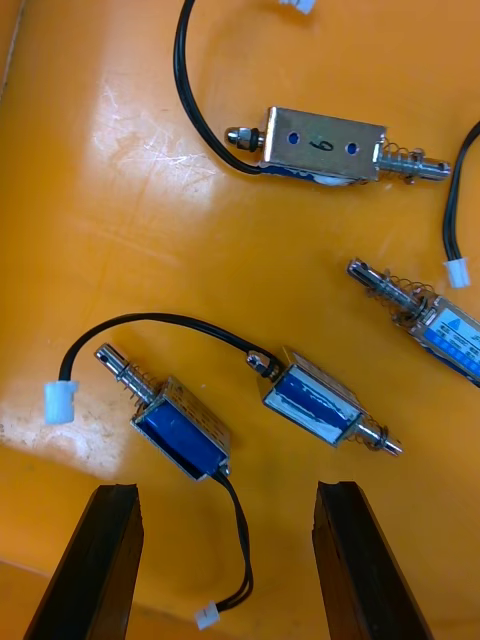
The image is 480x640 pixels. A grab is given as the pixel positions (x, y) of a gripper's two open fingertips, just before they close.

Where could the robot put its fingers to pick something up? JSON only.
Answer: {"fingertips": [[298, 450], [363, 349]]}

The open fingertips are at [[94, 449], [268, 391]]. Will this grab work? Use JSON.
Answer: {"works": false, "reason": "blocked"}

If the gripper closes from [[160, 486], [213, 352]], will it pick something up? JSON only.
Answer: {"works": true}

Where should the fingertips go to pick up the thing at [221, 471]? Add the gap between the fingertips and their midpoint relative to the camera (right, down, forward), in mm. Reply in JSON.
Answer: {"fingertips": [[178, 500], [180, 331]], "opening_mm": 62, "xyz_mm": [-17, 36, 128]}

